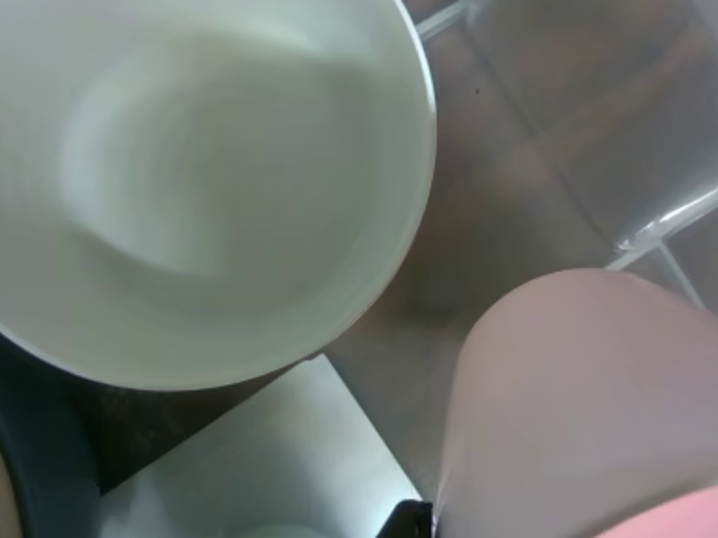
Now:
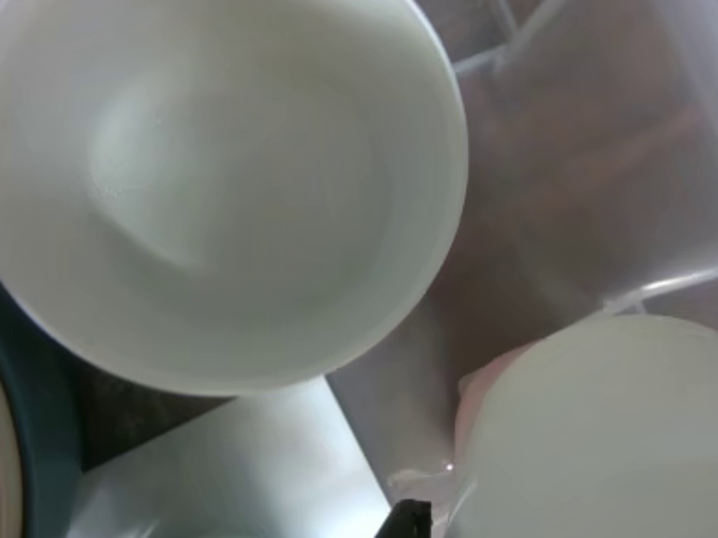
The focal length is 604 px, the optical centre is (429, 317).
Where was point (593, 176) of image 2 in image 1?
[594, 119]
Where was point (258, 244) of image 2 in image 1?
[244, 238]
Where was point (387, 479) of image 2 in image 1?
[416, 467]
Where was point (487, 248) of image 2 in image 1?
[489, 211]
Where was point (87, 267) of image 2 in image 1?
[66, 280]
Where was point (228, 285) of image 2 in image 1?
[219, 284]
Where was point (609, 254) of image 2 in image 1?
[623, 200]
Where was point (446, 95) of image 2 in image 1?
[406, 37]
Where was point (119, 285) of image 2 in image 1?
[102, 296]
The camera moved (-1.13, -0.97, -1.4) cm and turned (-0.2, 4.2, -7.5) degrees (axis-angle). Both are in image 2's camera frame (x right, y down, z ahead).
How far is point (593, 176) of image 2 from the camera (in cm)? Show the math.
In image 1: (594, 119)
Lens distortion: small
Corrected for the turn = (594, 119) rotated by (0.2, -4.2, 7.5) degrees = (571, 140)
Disparity in y = 140 - 176 = -36 px
Pixels from centre = 140 - 317 = -177 px
Depth = (focal length · move down - pixels from centre · move ahead) / disparity = (604 · (-0.97) - (-177) · (-1.4)) / (-36) = (-585.88 - 247.8) / (-36) = -833.68 / (-36) = 23.2 cm
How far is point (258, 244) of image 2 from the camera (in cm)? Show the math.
In image 1: (244, 238)
Lens distortion: small
Corrected for the turn = (244, 238) rotated by (0.2, -4.2, 7.5) degrees = (207, 207)
Disparity in x = 207 - 258 = -51 px
Pixels from centre = 207 - 429 = -222 px
Depth = (focal length · move right - pixels from centre · move ahead) / disparity = (604 · (-1.13) - (-222) · (-1.4)) / (-51) = (-682.52 - 310.8) / (-51) = -993.32 / (-51) = 19.5 cm
